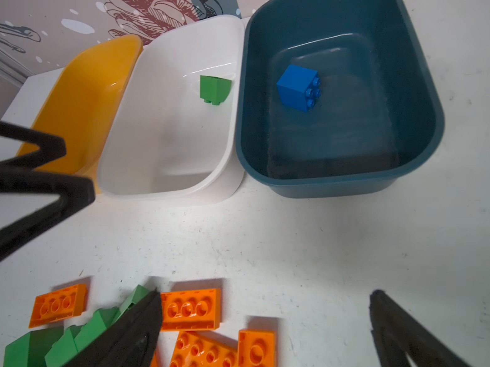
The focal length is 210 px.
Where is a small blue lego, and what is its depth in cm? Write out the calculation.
Pixel: (299, 82)
Endpoints: (279, 79), (320, 95)
Span in pixels = √((320 − 279)² + (95 − 79)²) = 44 px
Actual span ≈ 5.3 cm
Depth = focal length × actual span / span in pixels = 210 × 5.3 / 44 = 25.3 cm
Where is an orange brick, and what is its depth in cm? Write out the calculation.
Pixel: (60, 305)
Endpoints: (53, 292), (60, 320)
Span in pixels = √((60 − 53)² + (320 − 292)²) = 29 px
Actual span ≈ 3.5 cm
Depth = focal length × actual span / span in pixels = 210 × 3.5 / 29 = 25.3 cm
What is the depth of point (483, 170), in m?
0.189
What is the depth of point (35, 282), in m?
0.280
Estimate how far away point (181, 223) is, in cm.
25.4
